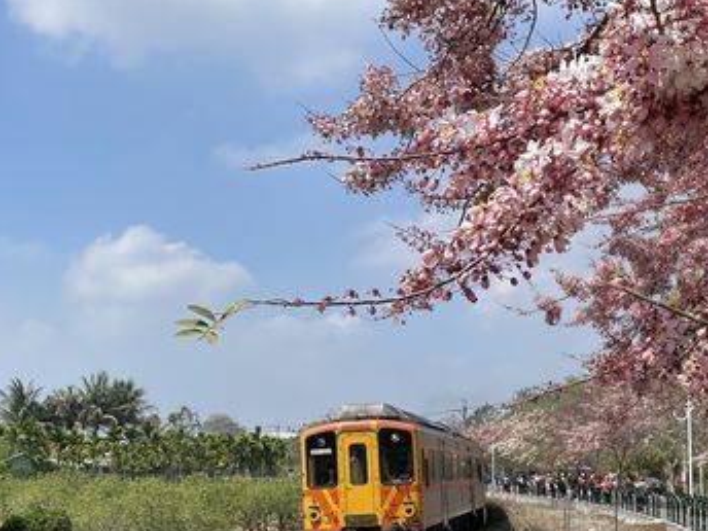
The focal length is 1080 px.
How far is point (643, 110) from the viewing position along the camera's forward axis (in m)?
2.90

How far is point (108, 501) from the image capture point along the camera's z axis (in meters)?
24.7

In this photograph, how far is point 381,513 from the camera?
17.0 metres

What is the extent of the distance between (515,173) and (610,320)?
7.51 meters

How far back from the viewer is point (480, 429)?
41.2 meters

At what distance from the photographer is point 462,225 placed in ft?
10.2

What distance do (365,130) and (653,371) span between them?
261 cm

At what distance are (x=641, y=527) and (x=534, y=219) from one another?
23.7 meters

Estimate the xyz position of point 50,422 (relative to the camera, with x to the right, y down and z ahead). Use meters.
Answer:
(-17.94, 9.35, 66.35)

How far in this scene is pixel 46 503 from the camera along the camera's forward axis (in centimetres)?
2474

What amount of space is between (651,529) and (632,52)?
23053mm

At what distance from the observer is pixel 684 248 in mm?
9656

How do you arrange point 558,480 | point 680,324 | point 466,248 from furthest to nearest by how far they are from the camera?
point 558,480, point 680,324, point 466,248

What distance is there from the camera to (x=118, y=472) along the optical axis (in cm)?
5050

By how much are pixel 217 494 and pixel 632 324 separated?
2182cm

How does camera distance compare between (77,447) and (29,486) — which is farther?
(77,447)

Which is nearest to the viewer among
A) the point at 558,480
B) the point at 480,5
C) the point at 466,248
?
the point at 466,248

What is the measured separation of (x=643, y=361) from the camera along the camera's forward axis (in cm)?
553

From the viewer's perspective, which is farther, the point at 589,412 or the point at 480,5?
the point at 589,412

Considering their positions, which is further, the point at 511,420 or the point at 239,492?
the point at 511,420

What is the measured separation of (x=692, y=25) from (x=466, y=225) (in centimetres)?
83

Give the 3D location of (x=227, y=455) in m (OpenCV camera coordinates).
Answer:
(-6.56, 9.96, 57.61)

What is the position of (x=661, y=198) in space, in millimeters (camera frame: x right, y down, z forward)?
(2547, -554, 8798)
